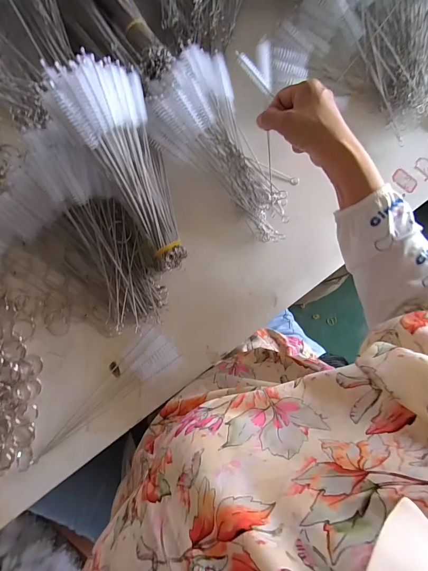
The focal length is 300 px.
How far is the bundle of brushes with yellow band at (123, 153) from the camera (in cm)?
31.8
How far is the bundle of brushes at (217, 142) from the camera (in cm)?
37.8
